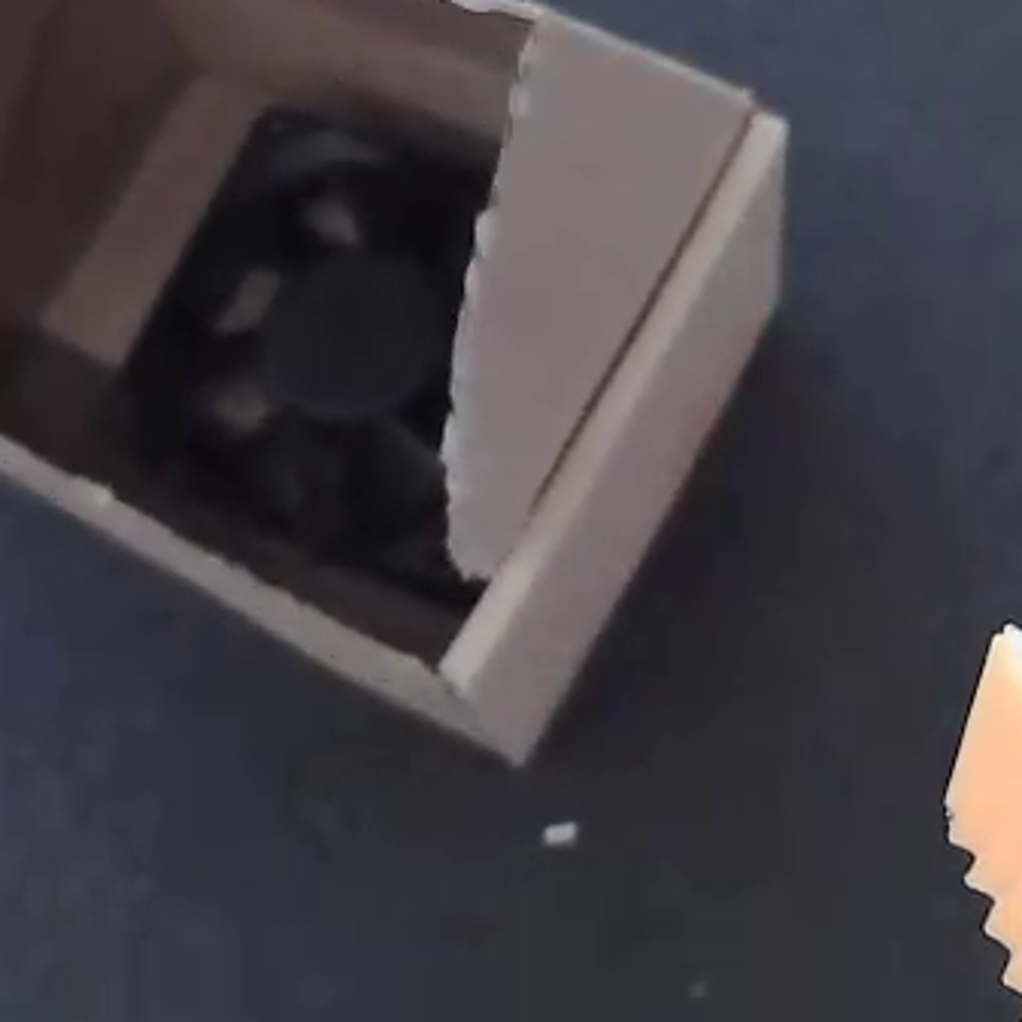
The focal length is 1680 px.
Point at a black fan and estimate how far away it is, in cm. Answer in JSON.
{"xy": [289, 368], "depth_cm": 37.6}
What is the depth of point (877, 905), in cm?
33.3
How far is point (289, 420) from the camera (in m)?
0.377
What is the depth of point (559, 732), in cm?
36.4
